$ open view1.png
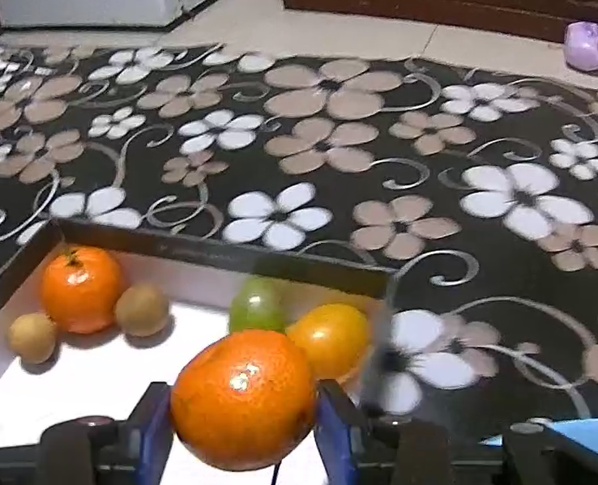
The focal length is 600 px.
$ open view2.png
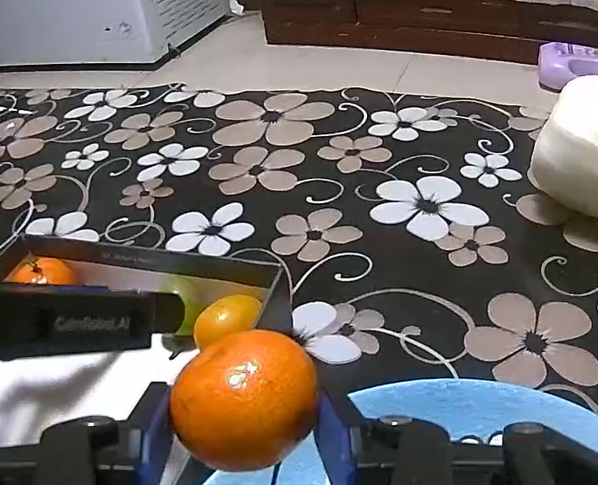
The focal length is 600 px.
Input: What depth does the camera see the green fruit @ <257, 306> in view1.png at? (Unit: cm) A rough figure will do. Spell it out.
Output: twenty-five centimetres
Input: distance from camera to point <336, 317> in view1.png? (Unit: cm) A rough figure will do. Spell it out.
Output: twenty-four centimetres
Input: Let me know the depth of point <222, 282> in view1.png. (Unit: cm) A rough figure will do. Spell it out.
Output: twenty-seven centimetres
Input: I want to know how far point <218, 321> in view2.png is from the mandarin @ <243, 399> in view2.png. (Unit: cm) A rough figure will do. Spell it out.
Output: sixteen centimetres
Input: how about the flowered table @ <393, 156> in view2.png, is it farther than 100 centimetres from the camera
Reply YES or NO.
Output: NO
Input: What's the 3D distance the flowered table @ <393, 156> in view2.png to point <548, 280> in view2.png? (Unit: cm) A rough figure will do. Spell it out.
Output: seventeen centimetres
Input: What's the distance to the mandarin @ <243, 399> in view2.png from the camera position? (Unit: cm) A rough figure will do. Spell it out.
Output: thirteen centimetres
